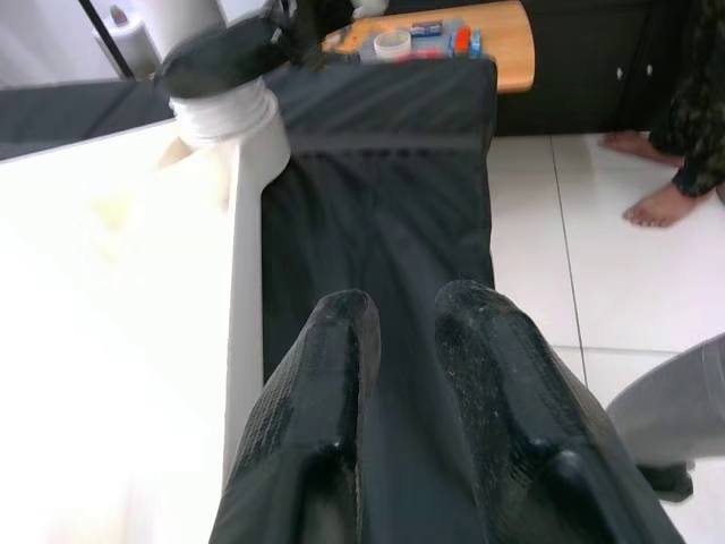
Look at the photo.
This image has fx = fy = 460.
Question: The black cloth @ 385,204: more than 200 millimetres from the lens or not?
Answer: Yes.

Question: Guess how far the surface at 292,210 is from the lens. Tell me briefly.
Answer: From where the picture was taken, the surface at 292,210 is about 28.4 centimetres away.

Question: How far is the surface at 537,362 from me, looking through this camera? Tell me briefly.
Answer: The surface at 537,362 appears at a camera distance of 6.6 centimetres.

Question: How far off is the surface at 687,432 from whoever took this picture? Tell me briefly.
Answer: From the viewpoint of this photo, the surface at 687,432 is 41.0 centimetres away.

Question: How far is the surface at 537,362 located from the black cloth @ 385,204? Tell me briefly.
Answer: As the crow flies, the surface at 537,362 to the black cloth @ 385,204 is 21.5 centimetres.

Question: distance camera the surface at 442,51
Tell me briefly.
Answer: The camera sees the surface at 442,51 at a depth of 91.0 centimetres.

